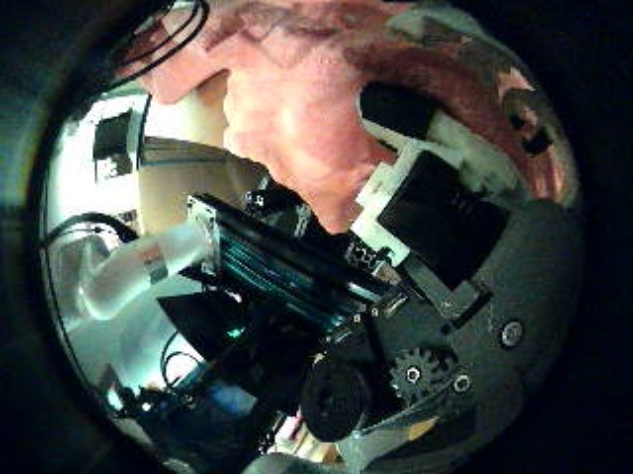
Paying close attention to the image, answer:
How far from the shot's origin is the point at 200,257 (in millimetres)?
286

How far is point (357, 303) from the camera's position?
21.6 centimetres

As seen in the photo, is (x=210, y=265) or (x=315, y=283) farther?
(x=210, y=265)

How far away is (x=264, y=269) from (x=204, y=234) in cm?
15.9

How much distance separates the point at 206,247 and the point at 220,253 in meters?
0.035

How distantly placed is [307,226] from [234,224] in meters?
0.381

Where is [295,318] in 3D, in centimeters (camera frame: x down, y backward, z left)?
(18.1, -28.6, 3.2)

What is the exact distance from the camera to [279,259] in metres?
0.248

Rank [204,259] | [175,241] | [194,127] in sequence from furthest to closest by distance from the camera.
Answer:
[204,259] → [175,241] → [194,127]

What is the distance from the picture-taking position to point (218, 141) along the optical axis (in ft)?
0.514

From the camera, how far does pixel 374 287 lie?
0.208m

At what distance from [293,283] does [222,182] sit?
134.7cm

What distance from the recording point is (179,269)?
23.9 centimetres

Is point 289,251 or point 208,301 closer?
point 289,251

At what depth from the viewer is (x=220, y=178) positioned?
120.0 cm

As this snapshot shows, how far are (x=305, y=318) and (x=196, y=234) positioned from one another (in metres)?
0.290

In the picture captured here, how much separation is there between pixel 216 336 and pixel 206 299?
138 mm

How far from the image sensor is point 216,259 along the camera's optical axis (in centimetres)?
31.5

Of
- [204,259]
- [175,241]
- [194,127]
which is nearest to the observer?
[194,127]

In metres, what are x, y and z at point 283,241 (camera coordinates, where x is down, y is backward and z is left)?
(0.015, -0.247, 0.046)

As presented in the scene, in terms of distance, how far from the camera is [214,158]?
112.3 cm

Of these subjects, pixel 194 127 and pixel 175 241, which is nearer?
pixel 194 127

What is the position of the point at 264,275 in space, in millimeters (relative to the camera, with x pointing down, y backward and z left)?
(83, -277, 92)
